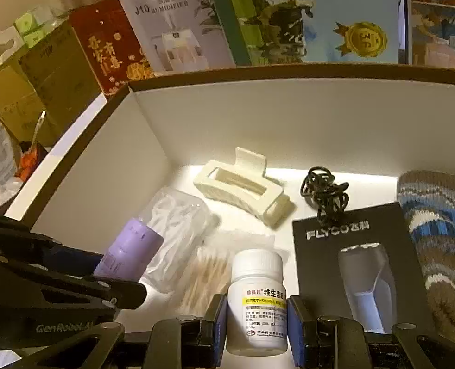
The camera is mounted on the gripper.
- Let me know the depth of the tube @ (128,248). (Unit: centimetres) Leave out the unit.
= 22.0
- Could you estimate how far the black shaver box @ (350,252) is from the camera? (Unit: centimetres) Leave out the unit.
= 20.8
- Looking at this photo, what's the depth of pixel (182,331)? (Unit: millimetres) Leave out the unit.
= 93
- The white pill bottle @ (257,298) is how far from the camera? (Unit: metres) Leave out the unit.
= 0.128
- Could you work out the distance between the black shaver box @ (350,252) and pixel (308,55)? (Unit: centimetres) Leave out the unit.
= 26.3
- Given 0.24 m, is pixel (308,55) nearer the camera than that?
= no
